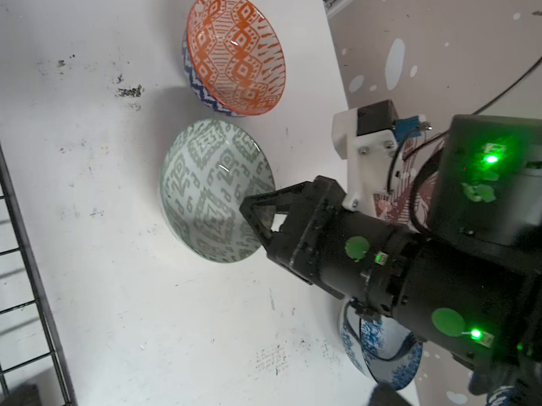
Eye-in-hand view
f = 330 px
Distance of point 477,322 from the lens? roughly 0.194 m
Please report the distance between the lens and point 407,61. roughly 0.539 m
Of point 393,50 and point 299,261, which is a longer way from the camera? point 393,50
Depth reading at point 464,97? roughly 0.498 m
How far does point 511,88 lie from the point of view of this shot? roughly 0.463 m
